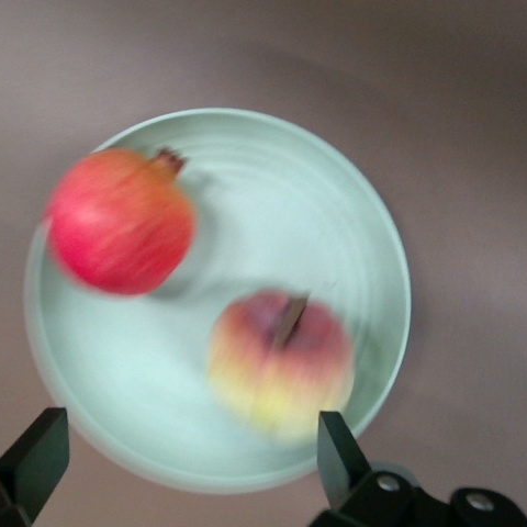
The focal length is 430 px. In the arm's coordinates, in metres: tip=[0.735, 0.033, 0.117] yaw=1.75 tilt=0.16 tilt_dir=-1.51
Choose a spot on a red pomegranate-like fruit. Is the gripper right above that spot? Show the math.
Red pomegranate-like fruit: at (120, 219)
Spot straight below the gripper: (214, 381)
Error right in the picture: about -0.045 m
Error up in the picture: about 0.078 m
Picture right, in the arm's axes = (cos(yaw), sin(yaw)) = (cos(1.75), sin(1.75)) = (-0.178, 0.984)
Picture up, in the arm's axes = (-sin(yaw), cos(yaw)) = (-0.984, -0.178)
Move = error right * picture right + error up * picture up = -0.045 * (-0.178, 0.984) + 0.078 * (-0.984, -0.178) = (-0.069, -0.058) m
Target = tip + move = (0.735, 0.033) + (-0.069, -0.058) = (0.666, -0.025) m
Distance to move = sqrt((-0.069)^2 + (-0.058)^2) = 0.090 m
Lined up (within 0.02 m)? 0.090 >= 0.02, so no
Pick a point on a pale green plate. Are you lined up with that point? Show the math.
Pale green plate: at (291, 219)
Spot straight below the gripper: (214, 381)
Error right in the picture: about 0.036 m
Error up in the picture: about 0.077 m
Picture right, in the arm's axes = (cos(yaw), sin(yaw)) = (cos(1.75), sin(1.75)) = (-0.178, 0.984)
Picture up, in the arm's axes = (-sin(yaw), cos(yaw)) = (-0.984, -0.178)
Move = error right * picture right + error up * picture up = 0.036 * (-0.178, 0.984) + 0.077 * (-0.984, -0.178) = (-0.082, 0.022) m
Target = tip + move = (0.735, 0.033) + (-0.082, 0.022) = (0.653, 0.055) m
Distance to move = sqrt((-0.082)^2 + 0.022^2) = 0.085 m
Lined up (within 0.02 m)? 0.085 >= 0.02, so no
